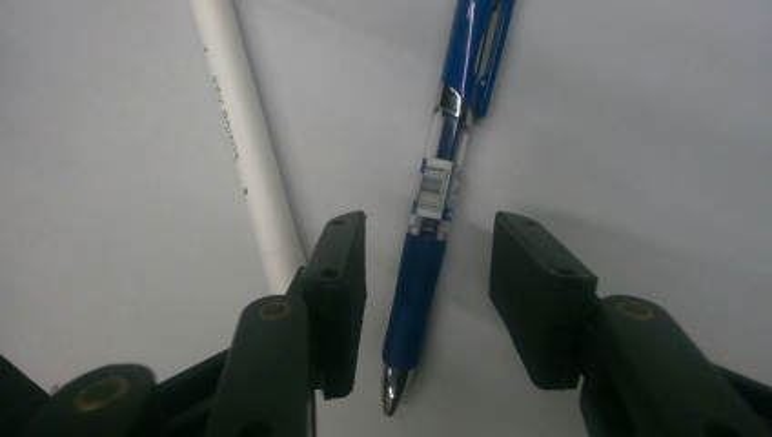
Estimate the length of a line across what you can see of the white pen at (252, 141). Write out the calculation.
Physical size ≈ 1.2 cm
Edges: (233, 147), (270, 137)
Size in pixels = √((270 − 233)² + (147 − 137)²) = 38 px
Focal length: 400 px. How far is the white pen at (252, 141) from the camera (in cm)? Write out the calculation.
Depth = focal length × physical size / size in pixels = 400 × 1.2 / 38 = 12.6 cm
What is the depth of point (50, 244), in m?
0.155
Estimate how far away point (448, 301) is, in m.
0.119
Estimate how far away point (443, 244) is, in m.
0.112
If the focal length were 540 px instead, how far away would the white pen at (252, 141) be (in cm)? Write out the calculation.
Depth = focal length × physical size / size in pixels = 540 × 1.2 / 38 = 17.1 cm
